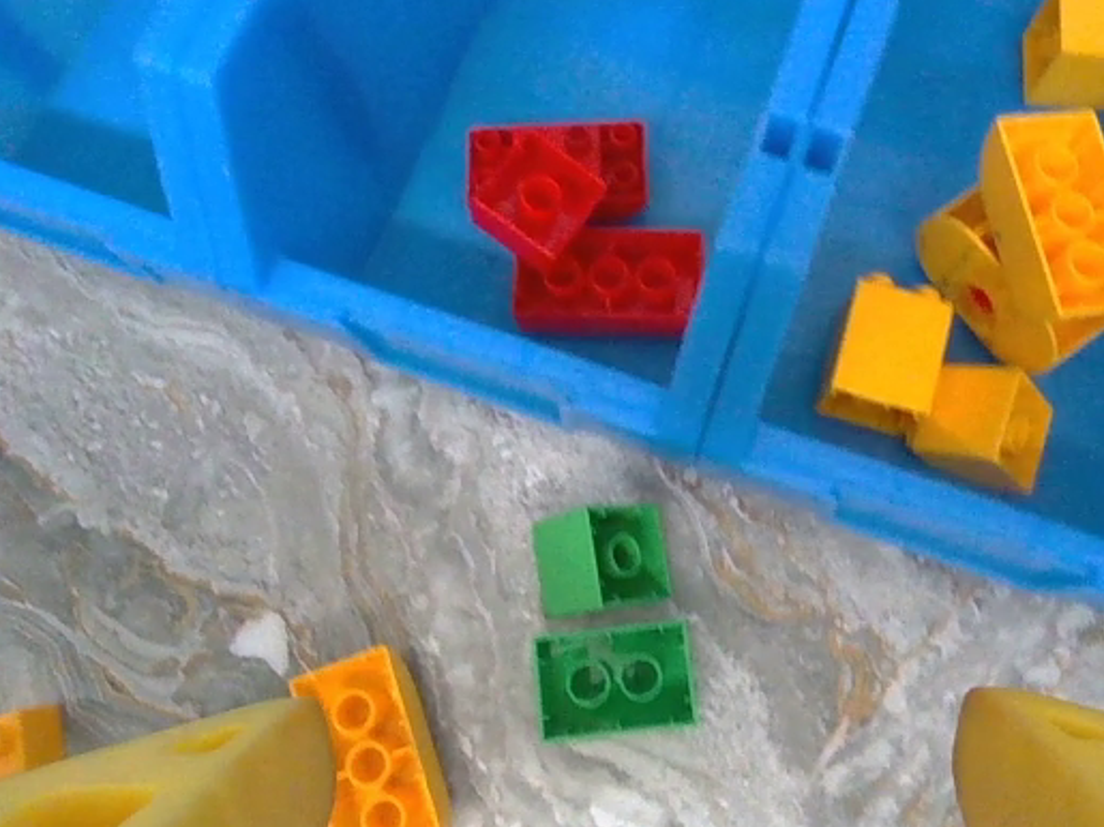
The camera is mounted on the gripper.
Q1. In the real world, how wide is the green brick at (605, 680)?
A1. Just about 31 mm.

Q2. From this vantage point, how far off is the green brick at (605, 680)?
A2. It's 254 mm away.

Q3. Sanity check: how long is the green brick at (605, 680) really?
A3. It's 46 mm long.

